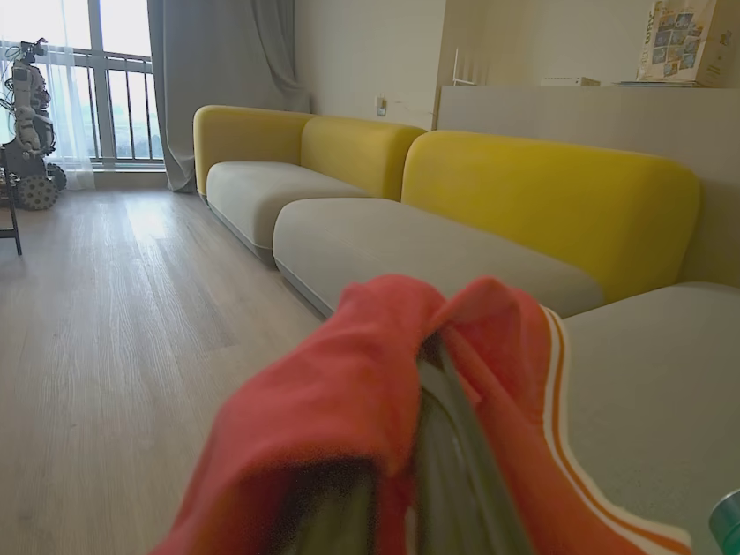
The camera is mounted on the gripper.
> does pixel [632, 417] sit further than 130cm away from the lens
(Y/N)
N.
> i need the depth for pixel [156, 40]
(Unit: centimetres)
309cm.
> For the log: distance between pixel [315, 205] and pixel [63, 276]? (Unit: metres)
1.03m.
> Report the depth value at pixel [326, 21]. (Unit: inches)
119in.
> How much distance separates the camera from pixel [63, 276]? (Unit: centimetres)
175cm.
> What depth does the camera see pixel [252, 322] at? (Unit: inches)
59in.
